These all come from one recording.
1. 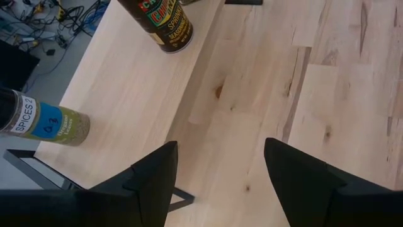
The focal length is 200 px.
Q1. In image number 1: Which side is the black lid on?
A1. Left

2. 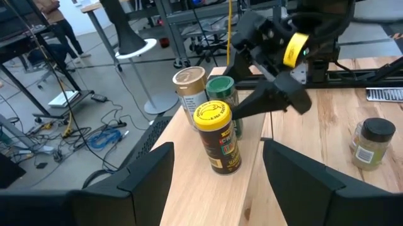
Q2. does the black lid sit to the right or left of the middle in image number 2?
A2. Right

